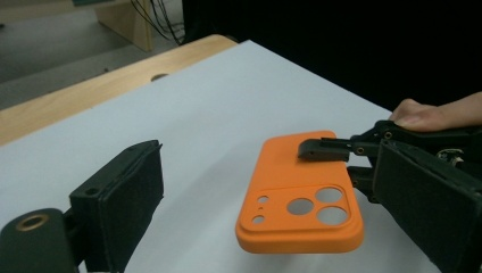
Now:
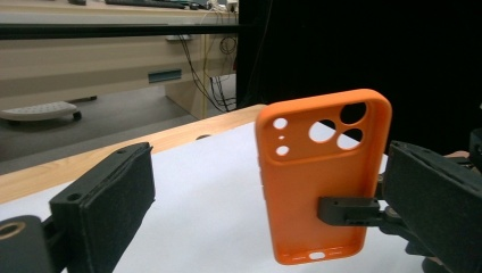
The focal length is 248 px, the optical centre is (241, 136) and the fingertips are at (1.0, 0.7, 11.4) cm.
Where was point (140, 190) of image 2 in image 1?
[151, 186]
